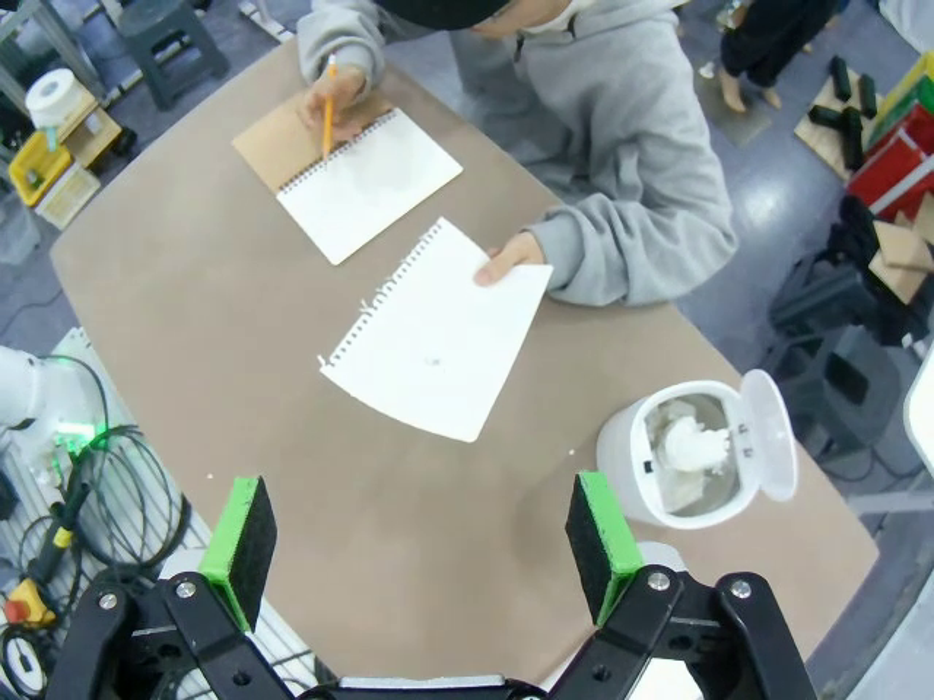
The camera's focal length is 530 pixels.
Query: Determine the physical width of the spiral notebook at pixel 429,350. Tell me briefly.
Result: Around 0.133 meters across.
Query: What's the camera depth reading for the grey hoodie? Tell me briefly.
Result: About 0.596 meters.
